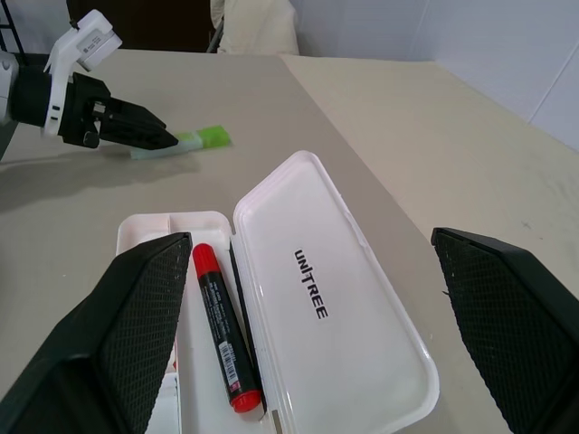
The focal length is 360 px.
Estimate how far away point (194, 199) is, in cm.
35.0
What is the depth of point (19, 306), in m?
0.246
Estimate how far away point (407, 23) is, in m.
0.820
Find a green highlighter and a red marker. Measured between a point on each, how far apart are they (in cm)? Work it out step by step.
Green highlighter: pixel (213, 136), depth ~ 43.3 cm
Red marker: pixel (244, 393), depth ~ 20.4 cm
Offset in the image plane ~ 20.9 cm
Depth offset = 43.3 - 20.4 = 22.9 cm
Distance = sqrt(offset in the image plane**2 + depth offset**2) = sqrt(20.9**2 + 22.9**2) = 31.0 cm
